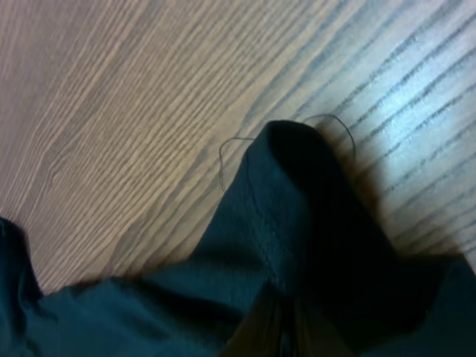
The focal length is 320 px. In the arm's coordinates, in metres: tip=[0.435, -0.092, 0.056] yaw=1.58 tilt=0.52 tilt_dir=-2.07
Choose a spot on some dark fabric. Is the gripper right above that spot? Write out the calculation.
Dark fabric: pixel (295, 286)
Going straight down, the gripper lands at: (341, 236)
Error right in the image ~ 0.006 m (measured parallel to the ground, though from here the point appears left of the landing spot)
Error up in the image ~ 0.009 m (measured parallel to the ground, though from here the point appears below the landing spot)
Image right, in the arm's axes = (cos(yaw), sin(yaw)) = (cos(1.58), sin(1.58)) = (-0.009, 1.000)
Image up, in the arm's axes = (-sin(yaw), cos(yaw)) = (-1.000, -0.009)
Move = error right * image right + error up * image up = 0.006 * (-0.009, 1.000) + 0.009 * (-1.000, -0.009) = (-0.009, 0.006) m
New position = tip + move = (0.435, -0.092) + (-0.009, 0.006) = (0.426, -0.086) m
Distance to move = sqrt((-0.009)**2 + 0.006**2) = 0.011 m
Lined up (within 0.02 m)? 0.011 < 0.02, so yes
